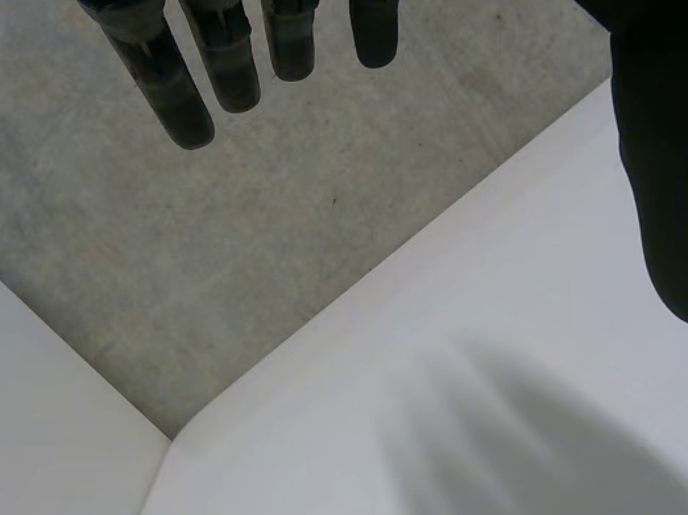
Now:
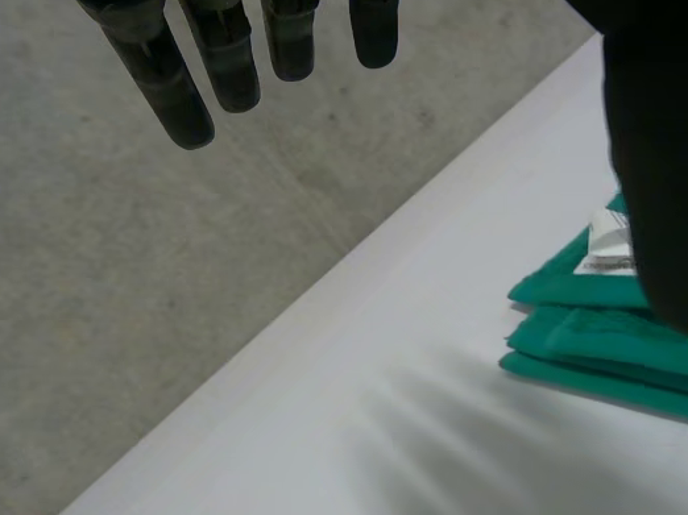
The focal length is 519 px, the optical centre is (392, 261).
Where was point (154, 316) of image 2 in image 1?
[320, 211]
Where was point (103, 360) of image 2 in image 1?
[274, 248]
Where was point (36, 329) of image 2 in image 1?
[220, 215]
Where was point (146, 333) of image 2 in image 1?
[312, 227]
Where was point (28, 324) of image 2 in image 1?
[214, 209]
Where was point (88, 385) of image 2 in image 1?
[261, 269]
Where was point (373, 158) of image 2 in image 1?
[537, 62]
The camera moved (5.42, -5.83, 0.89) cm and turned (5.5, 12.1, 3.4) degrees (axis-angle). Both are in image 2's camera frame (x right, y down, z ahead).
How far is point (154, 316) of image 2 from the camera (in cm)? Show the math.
Match in image 1: (320, 211)
Lens distortion: small
With the camera's turn undone = (320, 211) rotated by (-5.5, -12.1, -3.4) degrees = (202, 268)
Shift in x = 202 - 154 = 48 px
Pixels from centre = 202 - 392 = -190 px
Depth = (focal length * move right - pixels from centre * move ahead) / shift = (519 * 5.42 - (-190) * 0.89) / 48 = (2812.98 - (-169.1)) / 48 = 2982.08 / 48 = 62.1 cm
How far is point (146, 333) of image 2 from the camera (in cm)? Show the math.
Match in image 1: (312, 227)
Lens distortion: small
With the camera's turn undone = (312, 227) rotated by (-5.5, -12.1, -3.4) degrees = (194, 285)
Shift in x = 194 - 146 = 48 px
Pixels from centre = 194 - 392 = -198 px
Depth = (focal length * move right - pixels from centre * move ahead) / shift = (519 * 5.42 - (-198) * 0.89) / 48 = (2812.98 - (-176.22)) / 48 = 2989.2 / 48 = 62.3 cm
